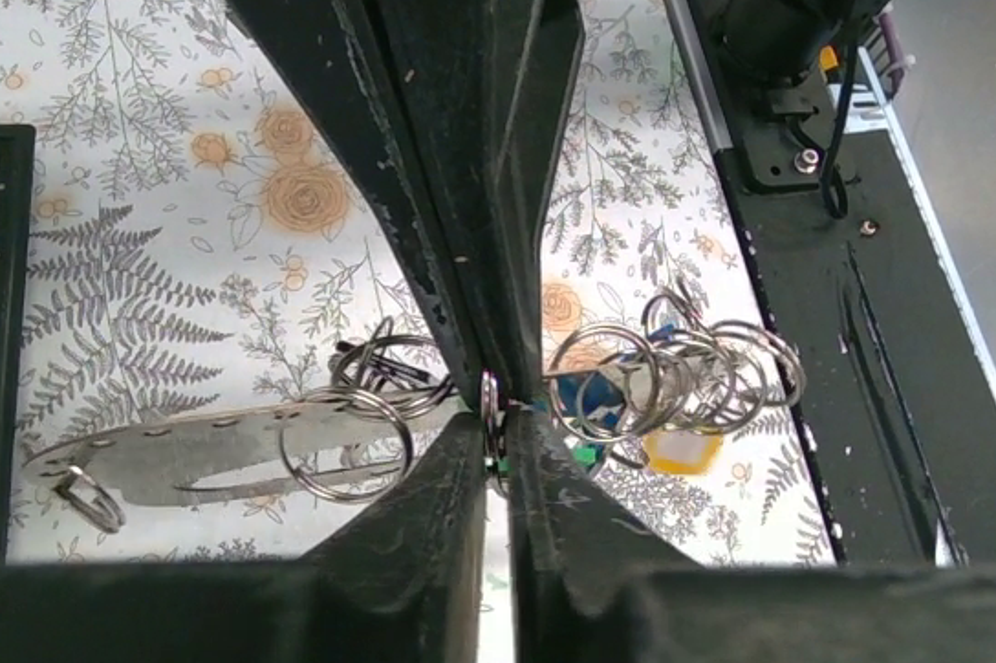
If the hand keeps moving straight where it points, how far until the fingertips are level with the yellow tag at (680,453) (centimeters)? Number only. 12.4
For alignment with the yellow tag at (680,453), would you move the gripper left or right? right
